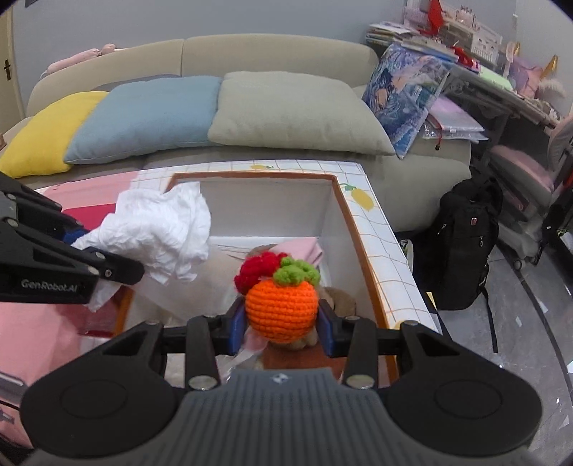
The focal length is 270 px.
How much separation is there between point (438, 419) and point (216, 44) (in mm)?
1338

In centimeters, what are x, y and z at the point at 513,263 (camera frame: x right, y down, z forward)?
(112.7, 10.4, 95.5)

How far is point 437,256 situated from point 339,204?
1.905 feet

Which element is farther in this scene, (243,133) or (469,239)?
(469,239)

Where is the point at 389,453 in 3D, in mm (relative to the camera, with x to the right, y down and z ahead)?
(19, 37, 34)

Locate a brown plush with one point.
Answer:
(340, 298)

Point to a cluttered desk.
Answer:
(501, 93)

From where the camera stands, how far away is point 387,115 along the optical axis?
2.272ft

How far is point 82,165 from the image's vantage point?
54.7 cm

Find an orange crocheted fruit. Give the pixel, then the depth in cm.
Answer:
(283, 308), 12.2 cm

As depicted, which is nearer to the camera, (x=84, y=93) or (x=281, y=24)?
(x=84, y=93)

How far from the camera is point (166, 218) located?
17.4 centimetres

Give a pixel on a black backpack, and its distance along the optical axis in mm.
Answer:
(466, 244), 664 mm

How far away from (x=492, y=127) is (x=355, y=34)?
3.500 ft

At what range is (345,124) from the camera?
578 mm

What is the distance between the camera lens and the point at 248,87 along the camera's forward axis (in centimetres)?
62.8

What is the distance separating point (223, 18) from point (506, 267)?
6.003 feet

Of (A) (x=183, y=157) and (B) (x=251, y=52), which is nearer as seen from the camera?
(A) (x=183, y=157)

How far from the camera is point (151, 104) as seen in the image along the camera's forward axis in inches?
22.33

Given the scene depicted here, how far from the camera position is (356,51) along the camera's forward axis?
1.033m

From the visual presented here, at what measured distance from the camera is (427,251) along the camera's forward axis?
0.779 m

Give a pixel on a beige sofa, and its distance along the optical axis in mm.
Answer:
(279,54), 1003 mm

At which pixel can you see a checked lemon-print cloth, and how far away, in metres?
[380, 229], 0.470 metres
